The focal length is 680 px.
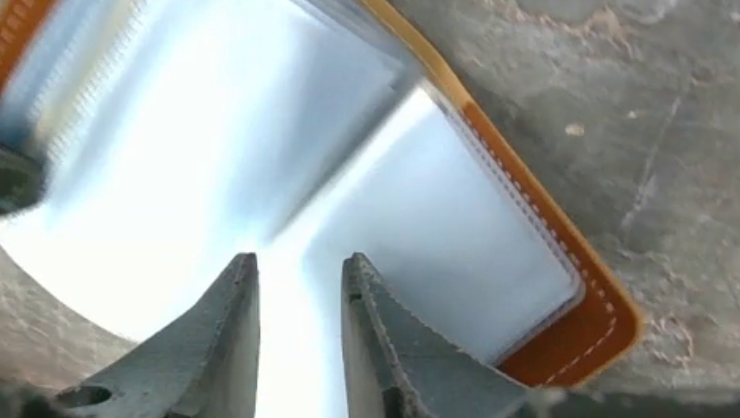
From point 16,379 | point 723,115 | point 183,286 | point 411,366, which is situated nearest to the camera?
point 411,366

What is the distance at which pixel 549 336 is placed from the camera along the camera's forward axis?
14.6 centimetres

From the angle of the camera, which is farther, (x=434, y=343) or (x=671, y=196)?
(x=671, y=196)

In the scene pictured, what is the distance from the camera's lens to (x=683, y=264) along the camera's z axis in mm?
148

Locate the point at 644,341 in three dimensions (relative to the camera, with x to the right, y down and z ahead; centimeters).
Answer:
(5.8, 2.8, 15.2)

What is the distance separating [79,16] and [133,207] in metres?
0.046

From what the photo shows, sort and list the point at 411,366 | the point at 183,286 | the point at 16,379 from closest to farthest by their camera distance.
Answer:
the point at 411,366 < the point at 183,286 < the point at 16,379

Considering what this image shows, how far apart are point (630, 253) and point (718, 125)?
0.031 meters

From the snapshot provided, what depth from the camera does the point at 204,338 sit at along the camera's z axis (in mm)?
95

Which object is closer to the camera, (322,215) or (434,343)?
(434,343)

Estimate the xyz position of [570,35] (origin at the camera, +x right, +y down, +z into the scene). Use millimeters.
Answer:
(42, -37, 149)

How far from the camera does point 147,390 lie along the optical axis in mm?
75

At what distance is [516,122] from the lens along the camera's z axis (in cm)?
15.5

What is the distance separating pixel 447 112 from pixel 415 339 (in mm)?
63

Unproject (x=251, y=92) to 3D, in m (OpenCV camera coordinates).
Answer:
(-0.027, -0.026, 0.149)

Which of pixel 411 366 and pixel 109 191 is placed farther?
pixel 109 191

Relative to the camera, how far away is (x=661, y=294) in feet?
0.493

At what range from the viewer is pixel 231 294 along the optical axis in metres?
0.116

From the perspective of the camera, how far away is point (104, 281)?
168 millimetres

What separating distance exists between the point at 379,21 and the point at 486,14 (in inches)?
0.94

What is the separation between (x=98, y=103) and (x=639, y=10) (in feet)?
0.395

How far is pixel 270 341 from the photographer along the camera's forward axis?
16.3 cm
